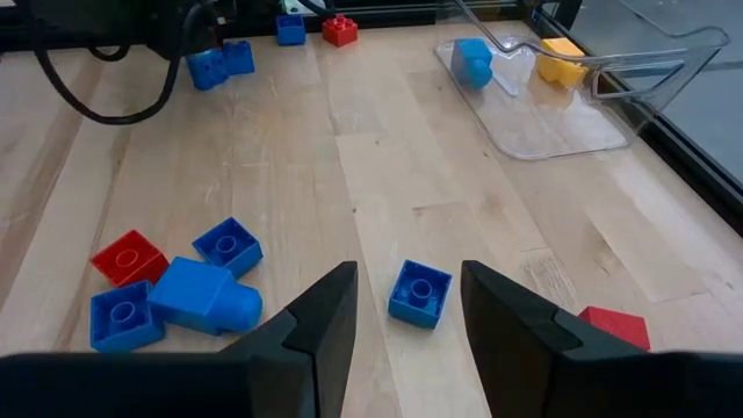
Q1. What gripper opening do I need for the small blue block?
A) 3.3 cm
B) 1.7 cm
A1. A

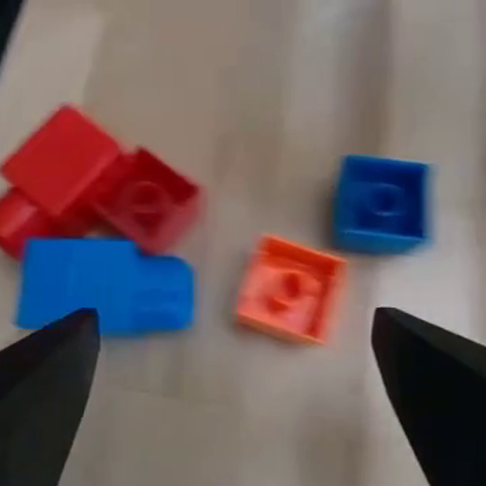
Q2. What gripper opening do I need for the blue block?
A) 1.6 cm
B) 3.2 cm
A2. B

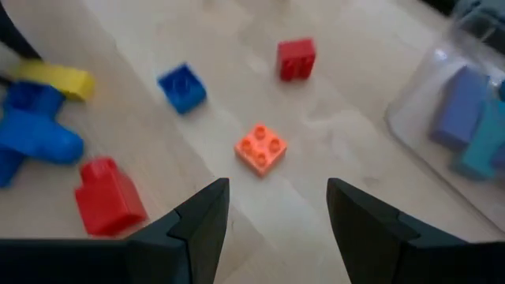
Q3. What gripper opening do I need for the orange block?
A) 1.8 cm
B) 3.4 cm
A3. B

